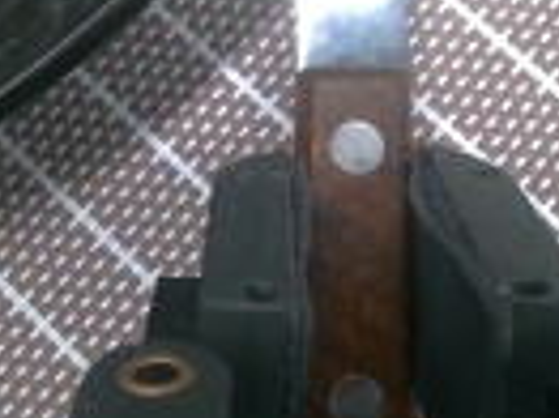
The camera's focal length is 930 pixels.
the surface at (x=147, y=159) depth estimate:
11.6 cm.
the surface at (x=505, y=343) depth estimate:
7.5 cm.
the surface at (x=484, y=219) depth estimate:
8.6 cm.
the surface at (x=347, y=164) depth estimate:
9.6 cm.
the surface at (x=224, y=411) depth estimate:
6.8 cm.
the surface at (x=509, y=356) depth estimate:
7.6 cm.
